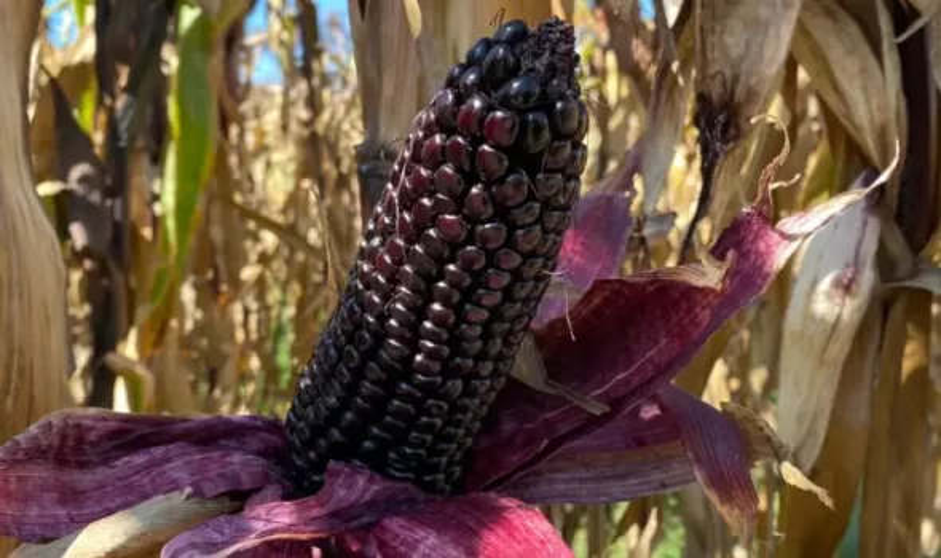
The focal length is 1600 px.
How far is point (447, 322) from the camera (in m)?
0.495
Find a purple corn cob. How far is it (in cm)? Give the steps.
Pixel: (450, 268)
Opposite edges: (313, 491), (559, 19)
Size in the image = √((559 - 313)² + (491 - 19)²) = 532 px
Actual size ≈ 16.2 cm
Distance from the camera = focal length × actual size / size in the image = 1600 × 16.2 / 532 = 48.7 cm
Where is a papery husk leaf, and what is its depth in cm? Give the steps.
Pixel: (637, 338)
Opposite edges: (468, 479), (857, 195)
Size in the image = √((857 - 468)² + (479 - 195)²) = 482 px
Actual size ≈ 16.0 cm
Distance from the camera = focal length × actual size / size in the image = 1600 × 16.0 / 482 = 53.1 cm
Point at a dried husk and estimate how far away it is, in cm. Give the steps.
Pixel: (823, 326)
Opposite edges: (798, 463), (858, 204)
Size in the image = √((858 - 798)² + (463 - 204)²) = 266 px
Actual size ≈ 11.3 cm
Distance from the camera = focal length × actual size / size in the image = 1600 × 11.3 / 266 = 68.0 cm
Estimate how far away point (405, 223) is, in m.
0.487
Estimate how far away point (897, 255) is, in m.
0.704
